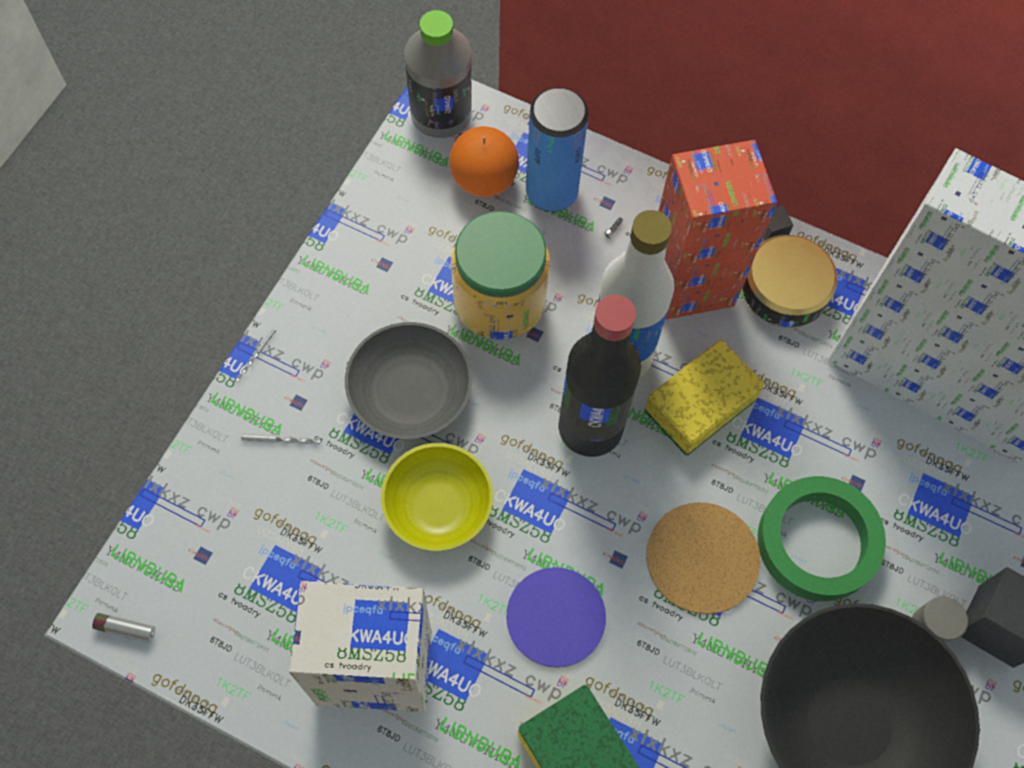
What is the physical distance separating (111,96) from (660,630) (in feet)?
5.46

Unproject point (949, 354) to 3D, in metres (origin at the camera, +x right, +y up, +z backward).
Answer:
(0.368, 0.025, -1.033)

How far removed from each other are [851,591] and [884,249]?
0.61 m

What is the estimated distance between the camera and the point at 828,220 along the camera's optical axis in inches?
59.98

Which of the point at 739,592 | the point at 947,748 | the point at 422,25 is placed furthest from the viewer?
the point at 422,25

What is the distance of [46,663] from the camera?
185.3 cm

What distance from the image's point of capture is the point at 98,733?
1.81m

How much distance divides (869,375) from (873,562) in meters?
0.18

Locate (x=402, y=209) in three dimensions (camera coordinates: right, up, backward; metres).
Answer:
(-0.108, 0.171, -1.206)

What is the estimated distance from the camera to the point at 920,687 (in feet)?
3.32

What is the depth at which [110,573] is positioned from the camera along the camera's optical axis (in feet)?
3.47

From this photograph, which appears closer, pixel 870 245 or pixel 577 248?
pixel 577 248

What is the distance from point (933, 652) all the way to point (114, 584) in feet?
2.26

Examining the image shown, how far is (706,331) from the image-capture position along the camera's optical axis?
1.16 meters

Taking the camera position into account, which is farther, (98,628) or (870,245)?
(870,245)

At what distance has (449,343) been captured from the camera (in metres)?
1.12

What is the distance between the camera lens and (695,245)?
1.04m

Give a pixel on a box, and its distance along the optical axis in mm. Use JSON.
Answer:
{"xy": [362, 646], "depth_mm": 883}
